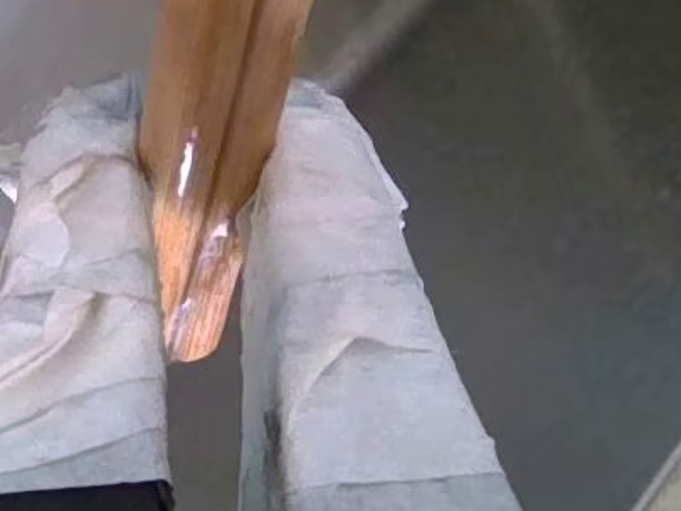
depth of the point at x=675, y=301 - 10.7in
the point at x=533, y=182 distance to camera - 12.9in
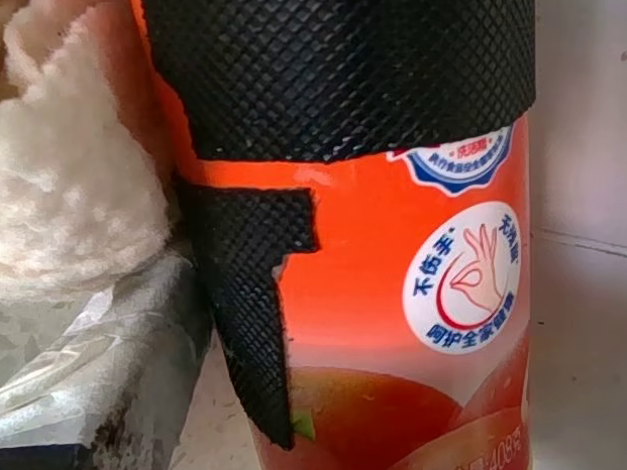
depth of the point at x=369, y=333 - 3.8in
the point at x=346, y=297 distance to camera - 3.7in
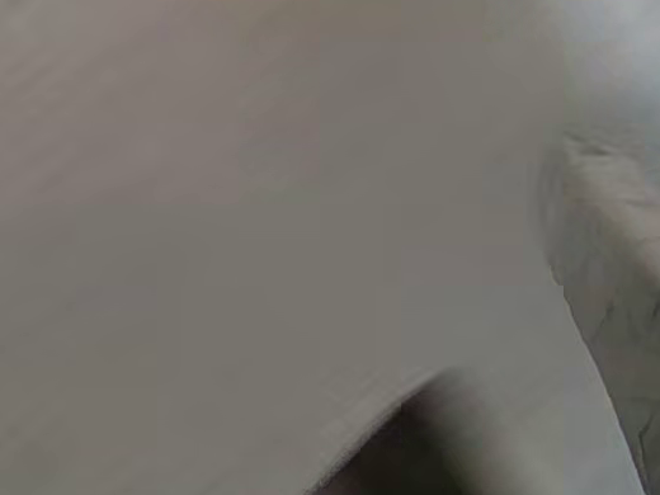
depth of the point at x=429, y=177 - 7.7in
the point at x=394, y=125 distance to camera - 7.3in
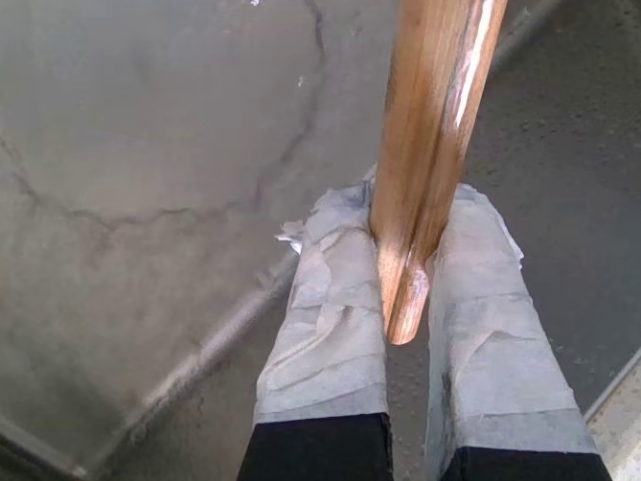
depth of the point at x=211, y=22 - 12.7in
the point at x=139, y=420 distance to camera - 14.0in
